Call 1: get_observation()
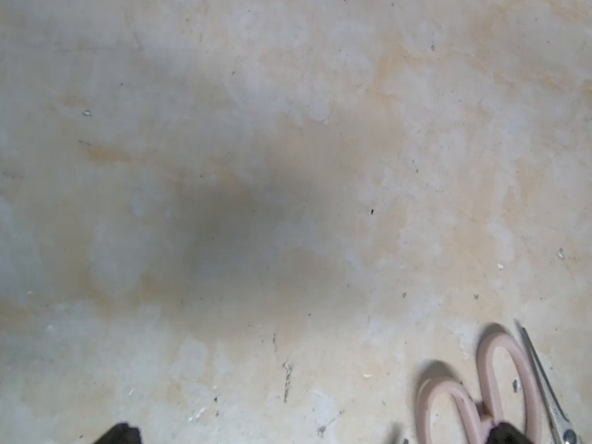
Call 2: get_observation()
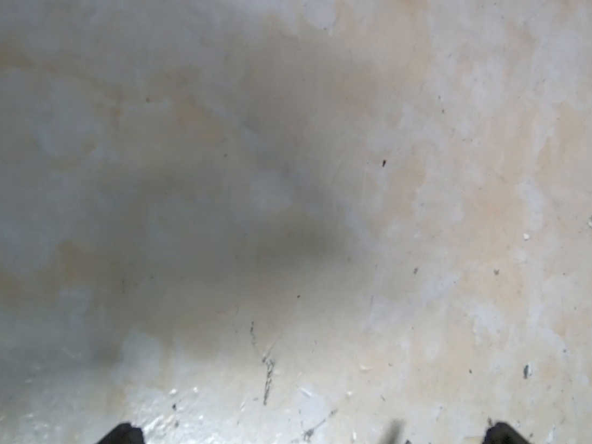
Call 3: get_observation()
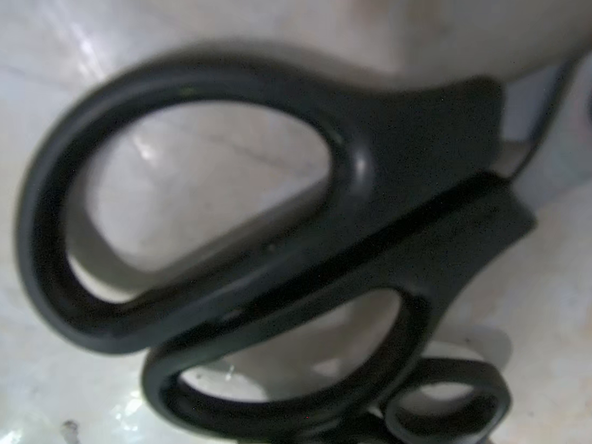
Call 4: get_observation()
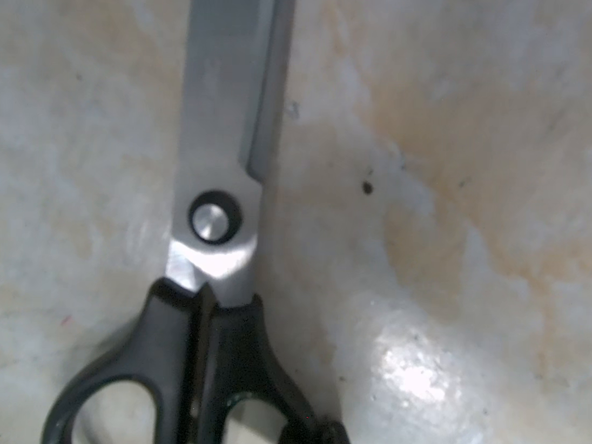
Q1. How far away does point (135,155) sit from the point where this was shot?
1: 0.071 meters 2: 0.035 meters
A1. 1

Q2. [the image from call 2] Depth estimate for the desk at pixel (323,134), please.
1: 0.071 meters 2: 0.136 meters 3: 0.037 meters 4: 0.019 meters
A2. 2

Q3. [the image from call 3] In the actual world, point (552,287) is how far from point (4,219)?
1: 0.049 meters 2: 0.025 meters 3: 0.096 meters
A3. 3

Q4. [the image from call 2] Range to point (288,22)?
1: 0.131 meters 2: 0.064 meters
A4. 1

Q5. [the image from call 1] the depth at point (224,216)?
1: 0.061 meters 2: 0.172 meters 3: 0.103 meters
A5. 2

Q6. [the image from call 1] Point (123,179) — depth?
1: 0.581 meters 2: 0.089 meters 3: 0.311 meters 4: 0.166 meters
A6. 4

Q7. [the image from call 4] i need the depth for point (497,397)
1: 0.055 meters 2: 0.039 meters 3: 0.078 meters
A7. 3

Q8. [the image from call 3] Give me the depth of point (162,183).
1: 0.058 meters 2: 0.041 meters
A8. 1

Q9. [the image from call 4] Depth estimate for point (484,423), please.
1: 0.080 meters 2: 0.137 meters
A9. 1

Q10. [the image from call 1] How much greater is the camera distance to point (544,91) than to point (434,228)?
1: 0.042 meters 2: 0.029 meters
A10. 2

